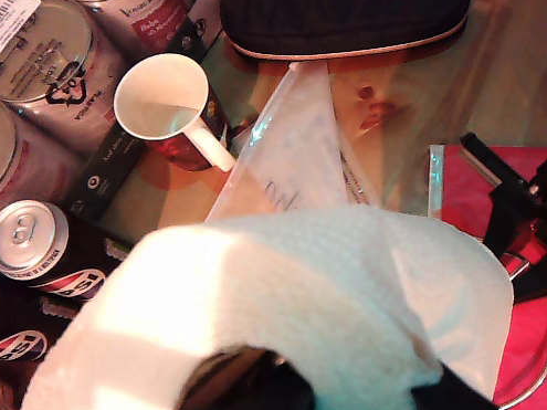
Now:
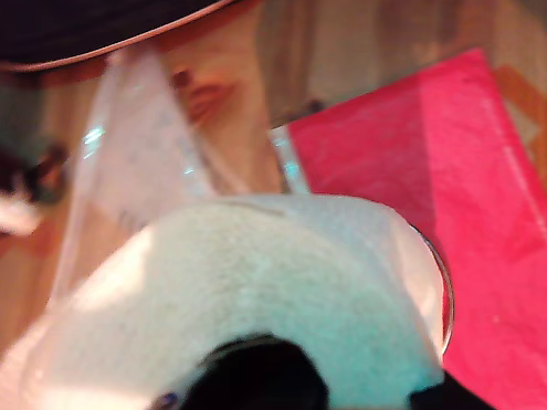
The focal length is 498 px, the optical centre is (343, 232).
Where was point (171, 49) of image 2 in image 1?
[367, 68]
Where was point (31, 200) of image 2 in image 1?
[226, 149]
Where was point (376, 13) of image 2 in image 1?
[540, 83]
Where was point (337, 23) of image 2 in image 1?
[505, 82]
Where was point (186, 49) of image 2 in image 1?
[376, 71]
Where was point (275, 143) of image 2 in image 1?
[426, 161]
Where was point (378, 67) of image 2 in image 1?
[530, 125]
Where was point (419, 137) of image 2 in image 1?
out of view
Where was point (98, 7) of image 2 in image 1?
[326, 22]
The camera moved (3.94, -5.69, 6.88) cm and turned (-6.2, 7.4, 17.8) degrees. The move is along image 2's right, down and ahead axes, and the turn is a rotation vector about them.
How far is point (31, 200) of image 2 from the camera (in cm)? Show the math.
Match in image 1: (226, 149)
Lens distortion: small
Corrected for the turn = (226, 149) rotated by (6.2, -7.4, -17.8) degrees = (123, 141)
Parallax in x = 123 - 31 = 92 px
Pixels from centre = 123 - 343 = -220 px
Depth = (focal length * move right - pixels from centre * move ahead) / parallax = (498 * 3.94 - (-220) * 6.88) / 92 = (1962.12 - (-1513.6)) / 92 = 3475.72 / 92 = 37.8 cm
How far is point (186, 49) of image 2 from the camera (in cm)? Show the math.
Match in image 1: (376, 71)
Lens distortion: small
Corrected for the turn = (376, 71) rotated by (6.2, -7.4, -17.8) degrees = (251, 16)
Parallax in x = 251 - 186 = 65 px
Pixels from centre = 251 - 343 = -92 px
Depth = (focal length * move right - pixels from centre * move ahead) / parallax = (498 * 3.94 - (-92) * 6.88) / 65 = (1962.12 - (-632.96)) / 65 = 2595.08 / 65 = 39.9 cm
